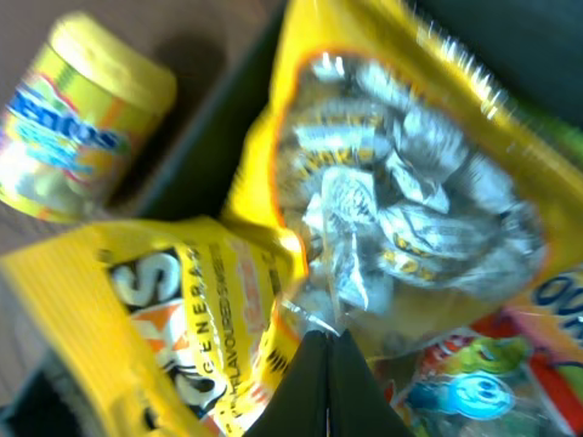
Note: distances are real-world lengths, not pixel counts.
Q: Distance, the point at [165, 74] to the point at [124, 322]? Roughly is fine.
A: Around 5 inches
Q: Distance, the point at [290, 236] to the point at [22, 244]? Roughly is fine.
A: Around 9 inches
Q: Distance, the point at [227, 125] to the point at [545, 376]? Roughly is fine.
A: Around 5 inches
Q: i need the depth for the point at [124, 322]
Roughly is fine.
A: Around 4 inches
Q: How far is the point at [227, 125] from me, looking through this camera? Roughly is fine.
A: Around 4 inches
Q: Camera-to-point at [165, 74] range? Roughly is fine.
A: Around 8 inches
